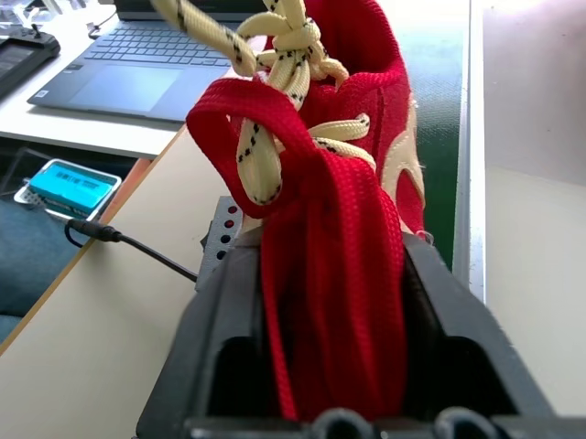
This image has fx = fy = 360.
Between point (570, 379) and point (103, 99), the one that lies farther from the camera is point (103, 99).
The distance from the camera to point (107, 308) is 21.6 centimeters.
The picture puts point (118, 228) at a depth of 25.1 centimeters.
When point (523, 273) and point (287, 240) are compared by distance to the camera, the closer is point (287, 240).
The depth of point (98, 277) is 23.0 centimeters.
